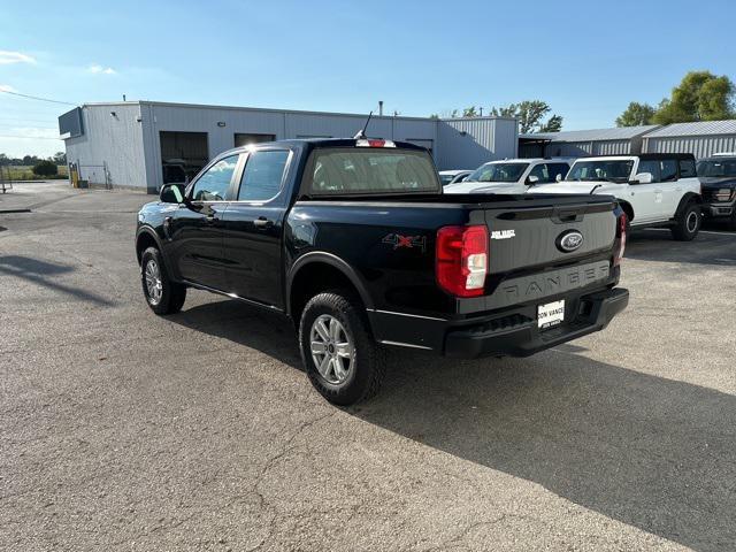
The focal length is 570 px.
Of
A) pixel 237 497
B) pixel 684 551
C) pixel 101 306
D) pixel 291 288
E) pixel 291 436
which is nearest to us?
pixel 684 551

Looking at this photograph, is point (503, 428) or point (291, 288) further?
point (291, 288)

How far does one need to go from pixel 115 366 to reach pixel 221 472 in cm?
225

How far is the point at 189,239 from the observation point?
19.0ft

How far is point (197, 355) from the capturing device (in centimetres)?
525

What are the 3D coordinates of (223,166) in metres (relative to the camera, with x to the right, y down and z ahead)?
(-1.39, -1.05, 5.51)

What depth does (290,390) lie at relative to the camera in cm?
442

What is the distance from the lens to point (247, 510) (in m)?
2.85

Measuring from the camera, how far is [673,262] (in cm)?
985

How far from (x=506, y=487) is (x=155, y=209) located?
502 centimetres

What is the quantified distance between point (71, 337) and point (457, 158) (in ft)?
121

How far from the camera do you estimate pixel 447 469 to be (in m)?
3.22

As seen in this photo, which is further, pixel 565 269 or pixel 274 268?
pixel 274 268

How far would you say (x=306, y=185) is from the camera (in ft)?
14.8

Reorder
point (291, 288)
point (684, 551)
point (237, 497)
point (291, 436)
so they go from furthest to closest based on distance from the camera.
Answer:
1. point (291, 288)
2. point (291, 436)
3. point (237, 497)
4. point (684, 551)

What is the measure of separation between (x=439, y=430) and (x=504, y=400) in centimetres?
69

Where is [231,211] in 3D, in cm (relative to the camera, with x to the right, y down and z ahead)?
(-121, -58, 511)

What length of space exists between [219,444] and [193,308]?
3810 millimetres

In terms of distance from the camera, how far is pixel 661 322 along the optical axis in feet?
20.1

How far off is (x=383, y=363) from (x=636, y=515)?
1.75 m

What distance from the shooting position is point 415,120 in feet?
130

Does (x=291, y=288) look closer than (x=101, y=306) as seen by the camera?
Yes

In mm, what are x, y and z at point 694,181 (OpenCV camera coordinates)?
(6933, -2017, 12203)
